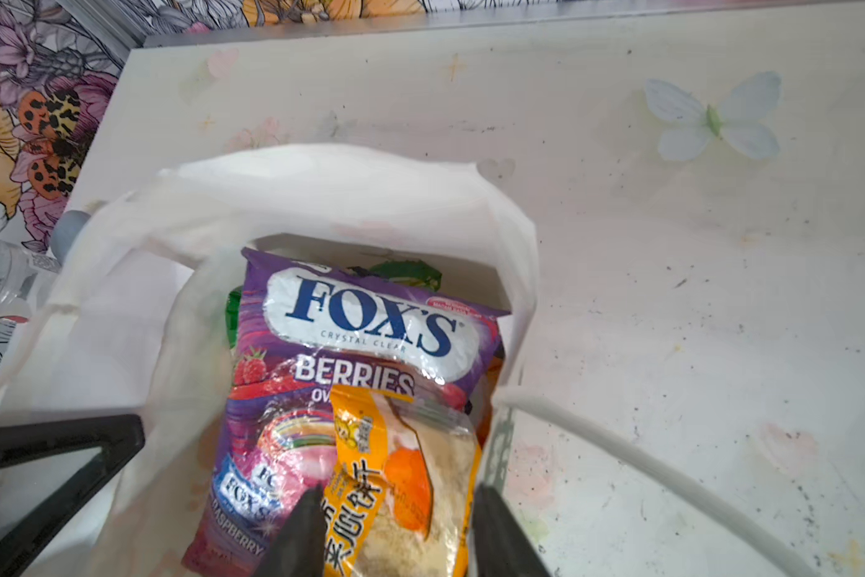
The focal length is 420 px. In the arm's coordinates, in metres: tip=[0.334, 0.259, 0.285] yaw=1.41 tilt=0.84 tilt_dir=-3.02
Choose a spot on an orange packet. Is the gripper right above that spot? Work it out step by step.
Orange packet: pixel (413, 454)
Where the gripper would land: (448, 476)
Error right in the picture ≈ -0.013 m
Error up in the picture ≈ 0.007 m
Picture right, in the arm's axes = (cos(yaw), sin(yaw)) = (cos(1.41), sin(1.41)) = (0.160, 0.987)
Picture up, in the arm's axes = (-sin(yaw), cos(yaw)) = (-0.987, 0.160)
Move = error right × picture right + error up × picture up = -0.013 × (0.160, 0.987) + 0.007 × (-0.987, 0.160) = (-0.009, -0.012) m
Goal = tip + move = (0.334, 0.259) + (-0.009, -0.012) = (0.325, 0.247) m
Distance to move = √((-0.009)² + (-0.012)²) = 0.015 m
Lined up (within 0.02 m)? 0.015 < 0.02, so yes
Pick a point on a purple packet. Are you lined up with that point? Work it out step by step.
Purple packet: pixel (360, 330)
Where the gripper would land: (448, 476)
Error right in the picture ≈ -0.034 m
Error up in the picture ≈ 0.053 m
Picture right, in the arm's axes = (cos(yaw), sin(yaw)) = (cos(1.41), sin(1.41)) = (0.160, 0.987)
Picture up, in the arm's axes = (-sin(yaw), cos(yaw)) = (-0.987, 0.160)
Move = error right × picture right + error up × picture up = -0.034 × (0.160, 0.987) + 0.053 × (-0.987, 0.160) = (-0.058, -0.025) m
Goal = tip + move = (0.334, 0.259) + (-0.058, -0.025) = (0.276, 0.234) m
Distance to move = √((-0.058)² + (-0.025)²) = 0.063 m
Lined up (within 0.02 m)? 0.063 ≥ 0.02, so no
